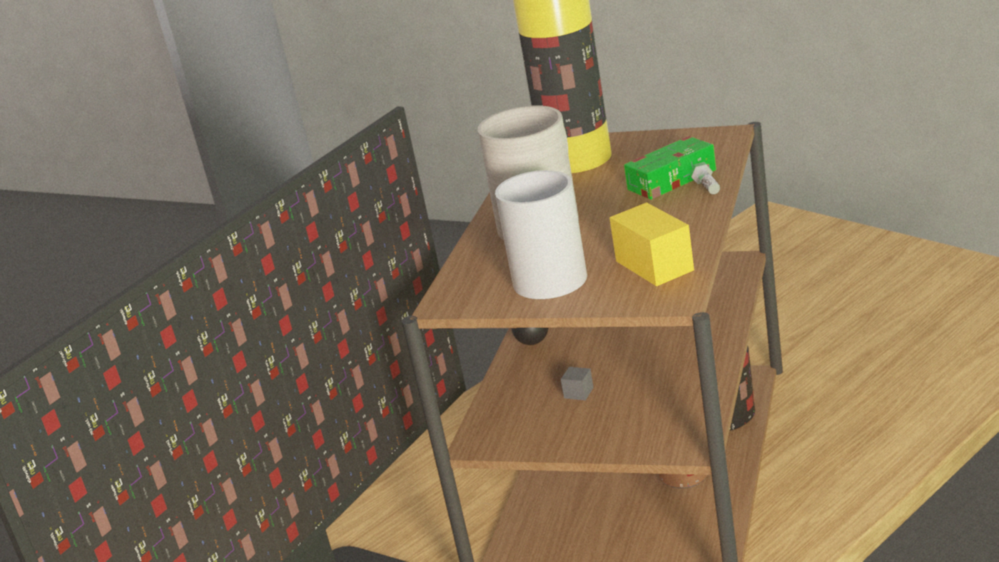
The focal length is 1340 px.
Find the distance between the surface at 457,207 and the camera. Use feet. 13.1
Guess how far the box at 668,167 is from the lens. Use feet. 4.3
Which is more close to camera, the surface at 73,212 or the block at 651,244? block at 651,244
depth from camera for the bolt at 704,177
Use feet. 4.3
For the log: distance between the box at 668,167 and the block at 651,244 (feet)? 0.6
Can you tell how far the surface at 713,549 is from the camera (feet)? 4.3
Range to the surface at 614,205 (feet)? 4.3
